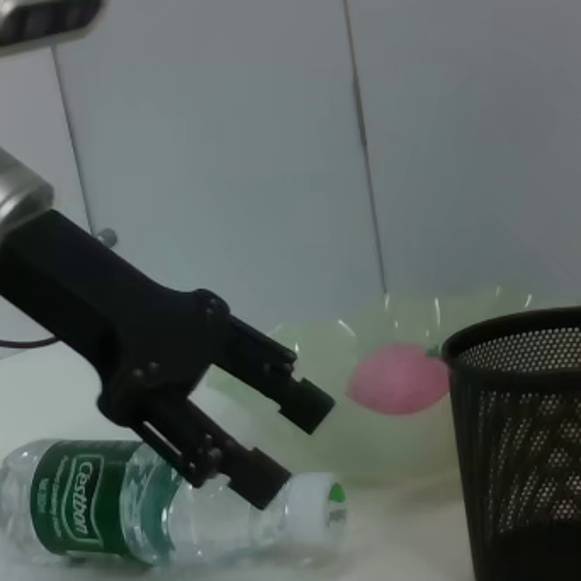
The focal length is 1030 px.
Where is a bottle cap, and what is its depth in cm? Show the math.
Position in the image: (315, 500)
Edge pixels: (313, 473), (318, 554)
Size in the image = sqrt((318 - 313)**2 + (554 - 473)**2) = 81 px
True size ~ 3.8 cm
Depth = focal length * true size / size in the image = 1030 * 3.8 / 81 = 48.3 cm
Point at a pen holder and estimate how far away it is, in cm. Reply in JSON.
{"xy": [561, 393], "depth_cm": 36.2}
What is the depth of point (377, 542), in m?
0.49
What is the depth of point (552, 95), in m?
0.59
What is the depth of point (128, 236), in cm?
100.6
